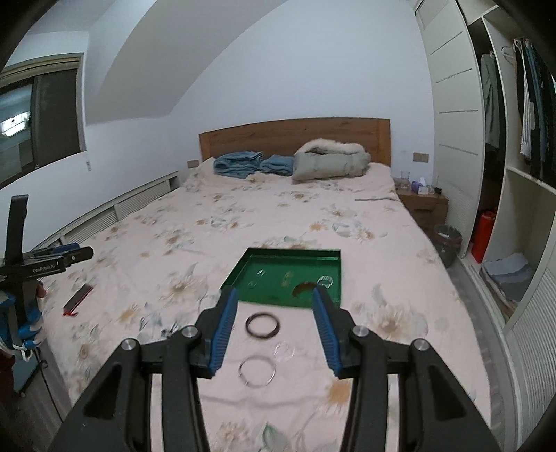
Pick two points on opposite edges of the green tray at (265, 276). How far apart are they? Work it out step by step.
Real size ≈ 31.0 cm
Edges: (228, 276), (340, 279)
Apparent size = √((340 - 228)² + (279 - 276)²) = 112 px
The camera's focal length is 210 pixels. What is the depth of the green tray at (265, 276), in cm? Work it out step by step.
Depth = focal length × real size / apparent size = 210 × 31.0 / 112 = 58.1 cm
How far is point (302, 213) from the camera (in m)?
0.985
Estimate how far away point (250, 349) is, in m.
0.385
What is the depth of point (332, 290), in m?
0.514
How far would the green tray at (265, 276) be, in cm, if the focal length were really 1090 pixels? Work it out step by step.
Depth = focal length × real size / apparent size = 1090 × 31.0 / 112 = 301.7 cm
